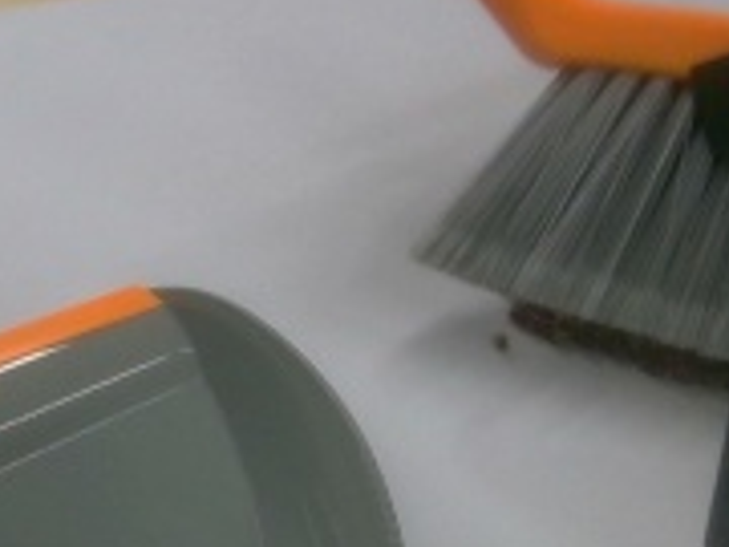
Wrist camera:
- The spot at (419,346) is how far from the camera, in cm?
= 25.4
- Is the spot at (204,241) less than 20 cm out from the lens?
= No
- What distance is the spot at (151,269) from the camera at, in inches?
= 10.1
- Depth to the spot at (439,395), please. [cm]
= 24.0
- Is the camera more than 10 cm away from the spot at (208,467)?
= Yes
